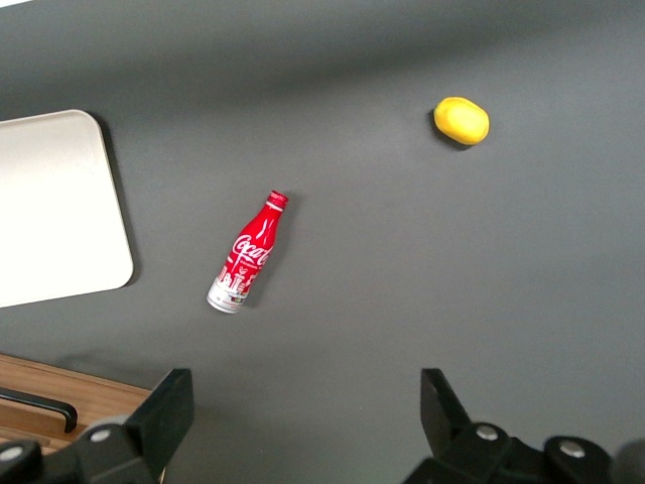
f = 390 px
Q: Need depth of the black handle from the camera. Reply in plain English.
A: The estimated depth of the black handle from the camera is 0.499 m.
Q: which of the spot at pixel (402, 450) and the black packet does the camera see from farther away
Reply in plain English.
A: There isn't a black packet in this view.
